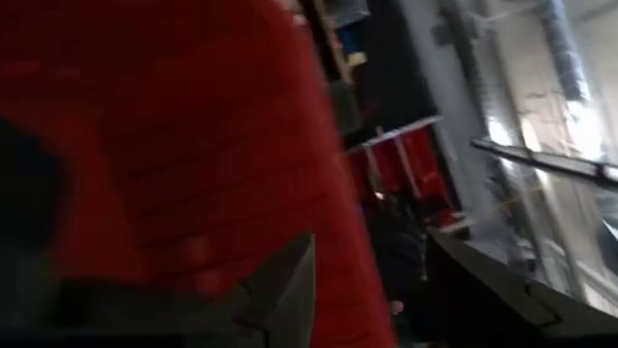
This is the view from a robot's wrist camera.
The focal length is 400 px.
Of the pair the point at <526, 117> and the point at <125, 168>, the one farther out is the point at <526, 117>.
Of the pair the point at <557, 39> and the point at <290, 106>, the one farther out is the point at <557, 39>.
Of the pair the point at <163, 63> and the point at <521, 206>, the one farther out is the point at <521, 206>.
The point at <133, 150> is at a depth of 0.348m.
